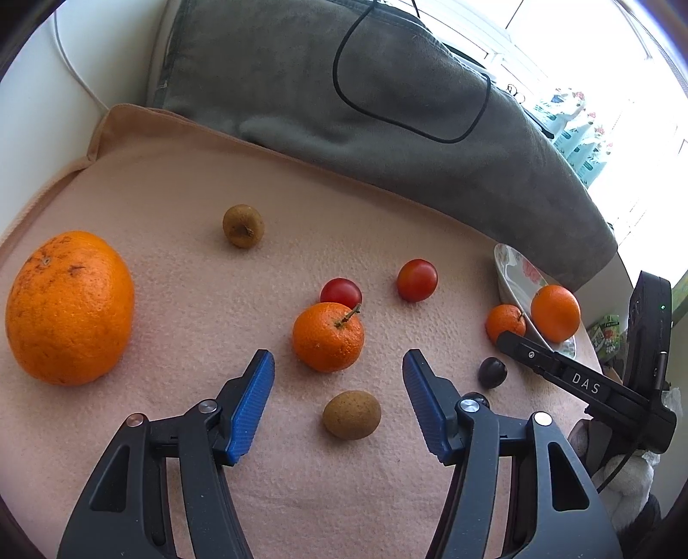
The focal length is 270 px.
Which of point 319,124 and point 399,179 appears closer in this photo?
point 319,124

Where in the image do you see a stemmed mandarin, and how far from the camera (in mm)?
(329,338), 122 mm

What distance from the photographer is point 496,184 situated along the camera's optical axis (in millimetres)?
255

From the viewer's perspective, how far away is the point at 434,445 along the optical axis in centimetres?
6.9

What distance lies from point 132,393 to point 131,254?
8.6cm

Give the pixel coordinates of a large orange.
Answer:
(69, 308)

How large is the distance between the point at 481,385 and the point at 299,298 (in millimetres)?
152

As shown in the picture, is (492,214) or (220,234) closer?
(220,234)

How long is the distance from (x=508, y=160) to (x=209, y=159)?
31.9cm

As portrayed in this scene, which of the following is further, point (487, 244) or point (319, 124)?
point (487, 244)

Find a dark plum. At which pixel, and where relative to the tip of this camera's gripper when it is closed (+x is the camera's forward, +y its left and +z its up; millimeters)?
[492, 373], offset (38, -117, -32)

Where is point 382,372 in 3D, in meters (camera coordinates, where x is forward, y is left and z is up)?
(0.150, -0.026, -0.051)

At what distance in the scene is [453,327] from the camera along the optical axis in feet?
0.660

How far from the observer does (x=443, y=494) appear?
10.5cm

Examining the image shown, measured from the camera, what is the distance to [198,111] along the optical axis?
0.205 metres

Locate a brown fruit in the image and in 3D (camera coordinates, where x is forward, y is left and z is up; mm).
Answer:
(353, 415), at (108, -6, -58)

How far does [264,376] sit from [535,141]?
1.175 feet

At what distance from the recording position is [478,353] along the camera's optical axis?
19.5cm

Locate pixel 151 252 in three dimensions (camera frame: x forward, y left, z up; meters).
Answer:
(0.133, 0.116, 0.020)

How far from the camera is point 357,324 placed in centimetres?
13.2

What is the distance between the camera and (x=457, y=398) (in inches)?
3.06
